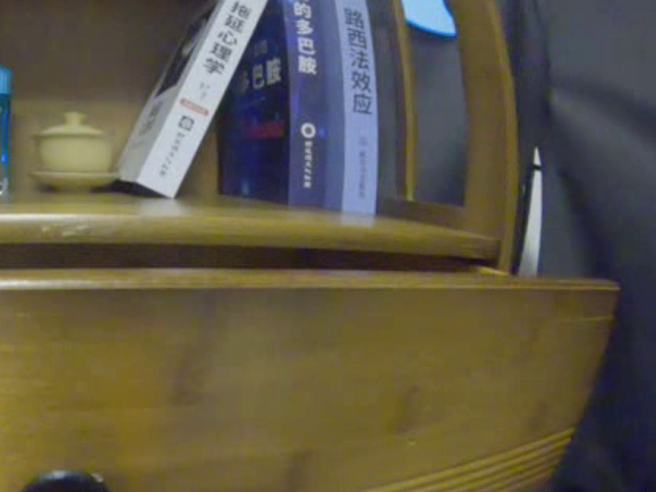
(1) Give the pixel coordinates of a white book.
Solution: (195, 86)
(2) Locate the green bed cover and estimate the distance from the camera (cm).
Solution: not found
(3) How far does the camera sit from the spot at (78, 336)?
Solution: 12.1 centimetres
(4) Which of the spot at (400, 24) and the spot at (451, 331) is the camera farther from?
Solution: the spot at (400, 24)
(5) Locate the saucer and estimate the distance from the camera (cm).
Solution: (76, 182), 41.9 centimetres
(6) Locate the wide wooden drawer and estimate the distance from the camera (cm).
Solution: (33, 399), 11.6 centimetres
